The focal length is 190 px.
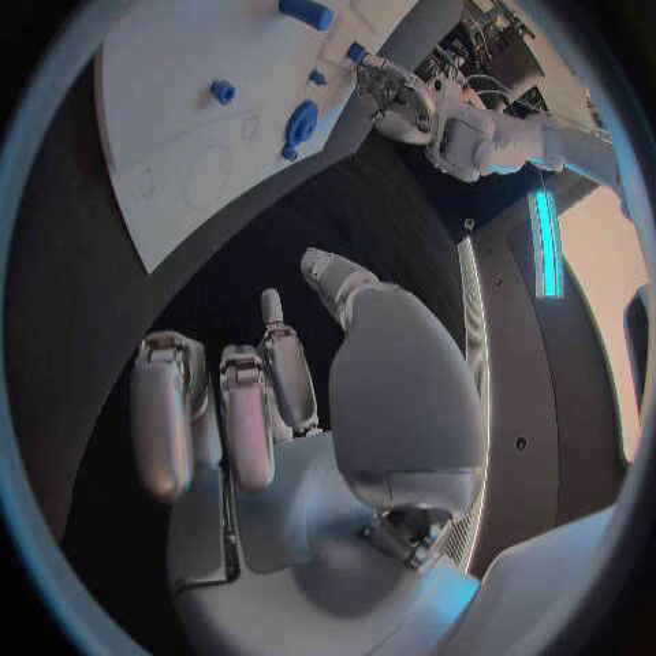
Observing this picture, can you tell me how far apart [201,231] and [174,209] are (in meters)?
0.079

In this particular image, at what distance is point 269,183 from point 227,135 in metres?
0.175

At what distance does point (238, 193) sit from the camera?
0.208m

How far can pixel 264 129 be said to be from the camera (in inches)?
6.21

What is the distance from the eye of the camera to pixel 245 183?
0.678 feet

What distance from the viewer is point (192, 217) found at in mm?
157

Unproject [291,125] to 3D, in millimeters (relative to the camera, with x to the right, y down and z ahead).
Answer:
(-41, -211, 183)

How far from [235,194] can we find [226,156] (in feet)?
0.213

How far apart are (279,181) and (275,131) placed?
13.6 cm

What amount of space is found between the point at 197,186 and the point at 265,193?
0.187m

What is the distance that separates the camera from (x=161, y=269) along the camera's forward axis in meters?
0.163

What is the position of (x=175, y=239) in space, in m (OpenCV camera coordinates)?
(-0.158, -0.075, 0.151)

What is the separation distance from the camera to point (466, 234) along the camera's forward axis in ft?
7.709

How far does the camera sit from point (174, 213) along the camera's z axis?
128 millimetres

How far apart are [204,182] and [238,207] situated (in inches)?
4.51

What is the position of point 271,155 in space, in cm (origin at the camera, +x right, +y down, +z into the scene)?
(-7.3, -19.4, 21.0)

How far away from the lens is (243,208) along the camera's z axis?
26.5 cm

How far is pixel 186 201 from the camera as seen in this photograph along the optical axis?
13.4 cm
